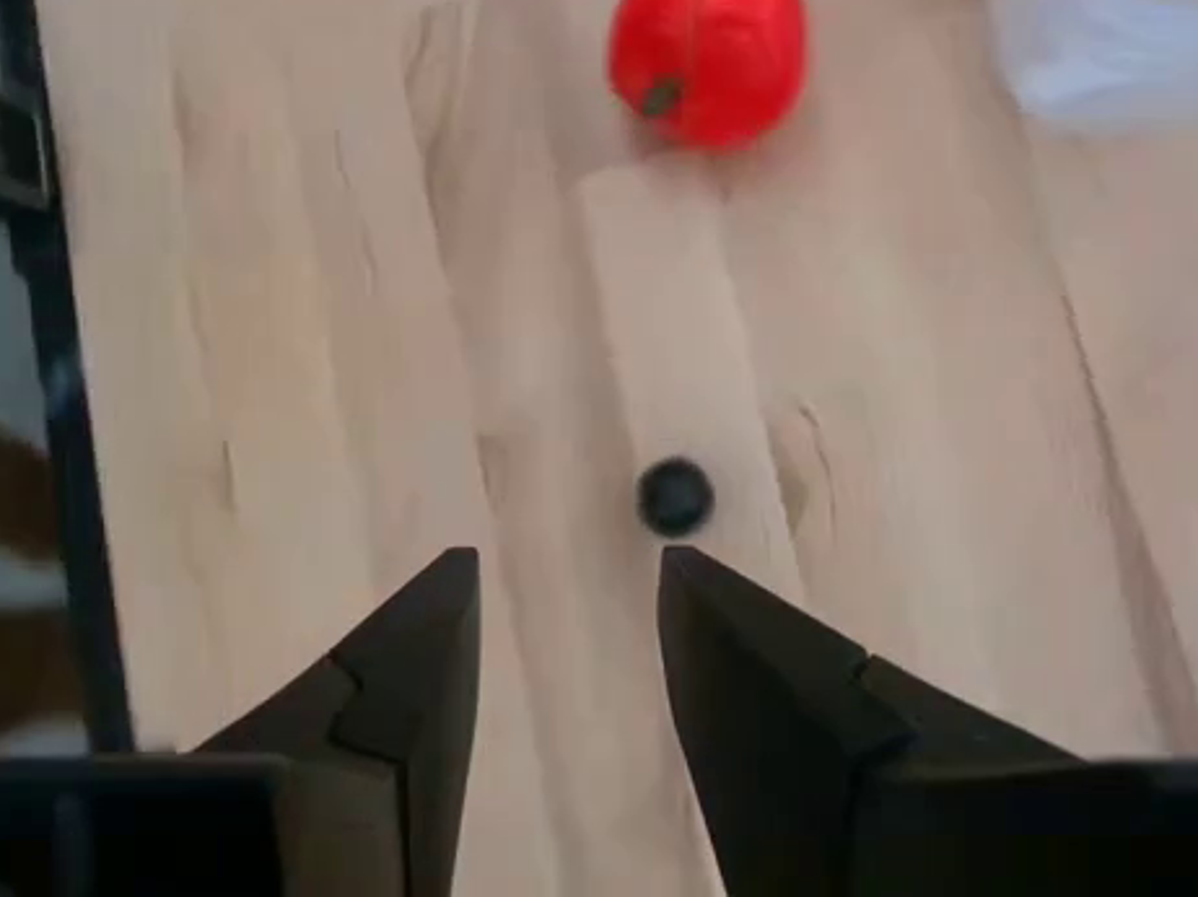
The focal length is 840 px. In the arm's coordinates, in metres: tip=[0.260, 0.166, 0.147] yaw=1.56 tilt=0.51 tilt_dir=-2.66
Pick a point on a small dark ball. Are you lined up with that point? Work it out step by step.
Small dark ball: at (672, 491)
Where the gripper would land: (668, 540)
Gap right in the image: about 0.002 m
Gap up in the image: about 0.015 m
Image right, in the arm's axes = (cos(yaw), sin(yaw)) = (cos(1.56), sin(1.56)) = (0.011, 1.000)
Image up, in the arm's axes = (-sin(yaw), cos(yaw)) = (-1.000, 0.011)
Move = gap right * image right + gap up * image up = 0.002 * (0.011, 1.000) + 0.015 * (-1.000, 0.011) = (-0.015, 0.002) m
New position = tip + move = (0.260, 0.166) + (-0.015, 0.002) = (0.245, 0.168) m
Length of the move = sqrt((-0.015)^2 + 0.002^2) = 0.015 m
Lined up (within 0.02 m)? 0.015 < 0.02, so yes
